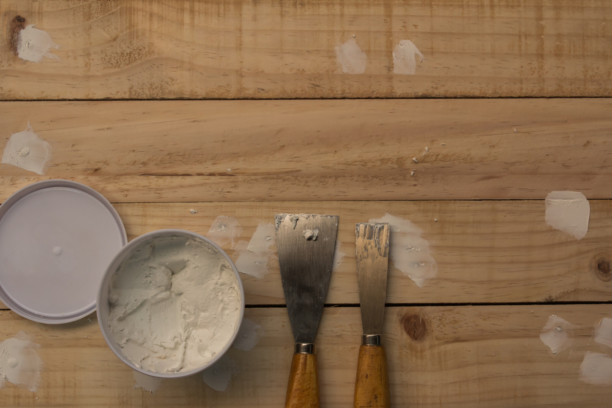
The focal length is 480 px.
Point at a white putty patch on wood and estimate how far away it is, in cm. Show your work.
Location: (409, 250)
Opposite edges: (387, 214), (427, 279)
Apparent span = sqrt((427 - 387)**2 + (279 - 214)**2) = 76 px
Physical span ~ 6.3 cm
Depth = focal length * physical span / apparent span = 480 * 6.3 / 76 = 39.8 cm
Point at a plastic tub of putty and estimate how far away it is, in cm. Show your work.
Location: (171, 304)
Opposite edges: (137, 370), (202, 236)
Apparent span = sqrt((202 - 137)**2 + (370 - 236)**2) = 149 px
Physical span ~ 11.3 cm
Depth = focal length * physical span / apparent span = 480 * 11.3 / 149 = 36.4 cm
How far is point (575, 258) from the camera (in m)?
0.40
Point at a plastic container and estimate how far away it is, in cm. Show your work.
Location: (106, 306)
Opposite edges: (140, 235), (177, 377)
Apparent span = sqrt((177 - 140)**2 + (377 - 235)**2) = 147 px
Physical span ~ 10.6 cm
Depth = focal length * physical span / apparent span = 480 * 10.6 / 147 = 34.6 cm
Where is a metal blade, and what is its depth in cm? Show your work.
Location: (305, 267)
Opposite edges: (304, 341), (306, 214)
Apparent span = sqrt((306 - 304)**2 + (341 - 214)**2) = 127 px
Physical span ~ 10.3 cm
Depth = focal length * physical span / apparent span = 480 * 10.3 / 127 = 38.9 cm
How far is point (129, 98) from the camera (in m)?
0.41
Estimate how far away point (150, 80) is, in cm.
40.7
